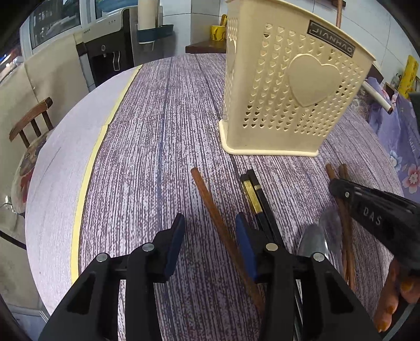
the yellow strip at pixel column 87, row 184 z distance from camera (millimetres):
137
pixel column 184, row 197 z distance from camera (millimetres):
137
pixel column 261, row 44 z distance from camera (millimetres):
74
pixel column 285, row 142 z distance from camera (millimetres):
158
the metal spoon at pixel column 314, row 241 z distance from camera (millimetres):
98
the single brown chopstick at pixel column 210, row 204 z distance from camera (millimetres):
134
